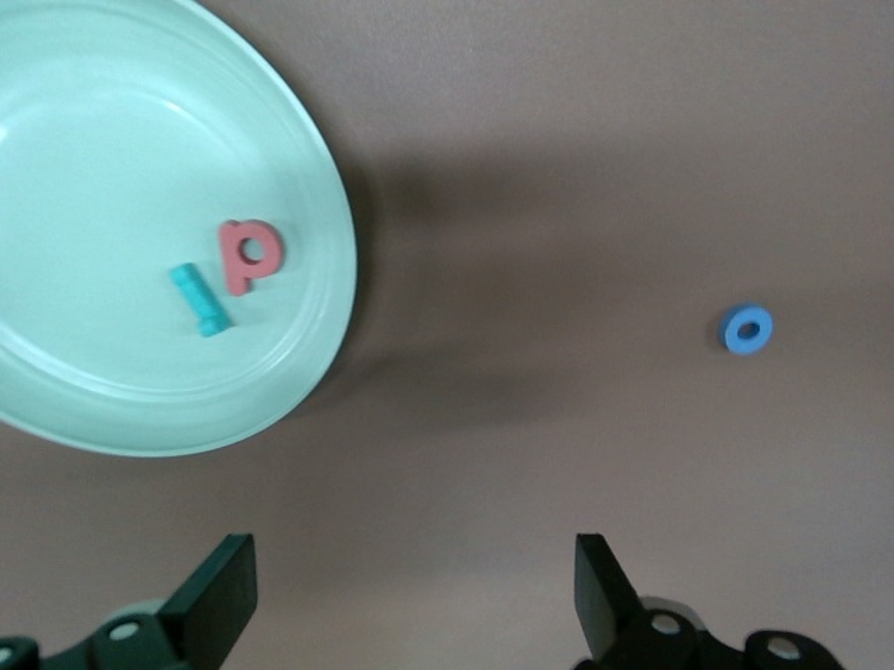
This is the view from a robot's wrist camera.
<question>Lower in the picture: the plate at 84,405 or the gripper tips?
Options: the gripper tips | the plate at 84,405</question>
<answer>the gripper tips</answer>
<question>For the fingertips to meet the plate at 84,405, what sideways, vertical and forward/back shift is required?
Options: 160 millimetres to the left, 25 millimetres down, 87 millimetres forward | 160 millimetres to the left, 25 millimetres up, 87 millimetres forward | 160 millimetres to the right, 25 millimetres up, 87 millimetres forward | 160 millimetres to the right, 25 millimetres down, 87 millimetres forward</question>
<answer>160 millimetres to the left, 25 millimetres up, 87 millimetres forward</answer>
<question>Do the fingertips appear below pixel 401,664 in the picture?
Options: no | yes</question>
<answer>no</answer>
